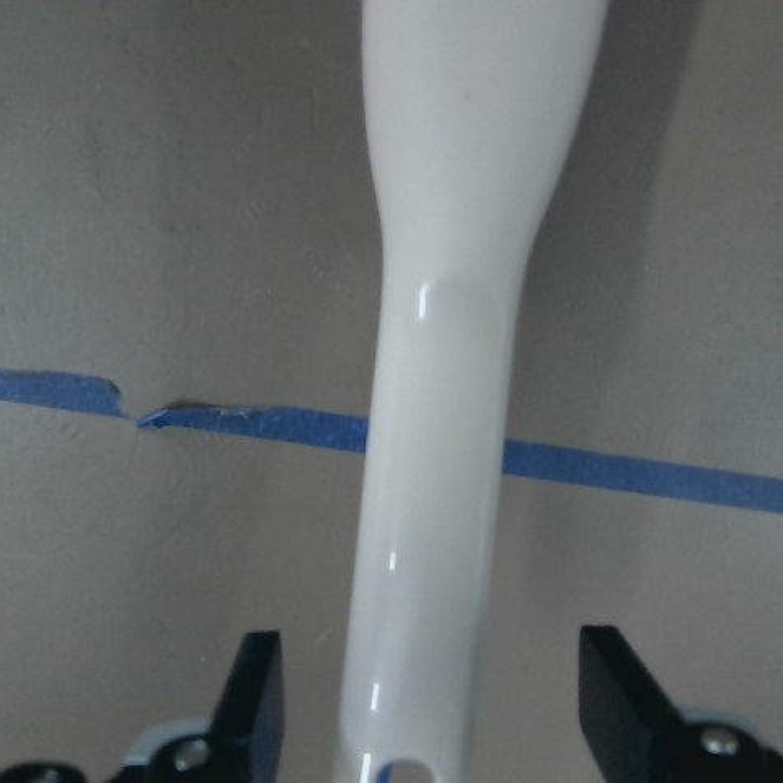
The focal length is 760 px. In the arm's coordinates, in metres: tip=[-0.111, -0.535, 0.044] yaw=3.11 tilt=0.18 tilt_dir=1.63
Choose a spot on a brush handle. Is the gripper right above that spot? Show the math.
Brush handle: pixel (451, 327)
Where the gripper would land: (428, 666)
Error right in the image: about 0.004 m
Error up in the image: about 0.074 m
Image right, in the arm's axes = (cos(yaw), sin(yaw)) = (cos(3.11), sin(3.11)) = (-1.000, 0.032)
Image up, in the arm's axes = (-sin(yaw), cos(yaw)) = (-0.032, -1.000)
Move = error right * image right + error up * image up = 0.004 * (-1.000, 0.032) + 0.074 * (-0.032, -1.000) = (-0.006, -0.074) m
Goal = tip + move = (-0.111, -0.535) + (-0.006, -0.074) = (-0.117, -0.609) m
Distance to move = sqrt((-0.006)^2 + (-0.074)^2) = 0.074 m
Lined up (within 0.02 m)? 0.074 >= 0.02, so no
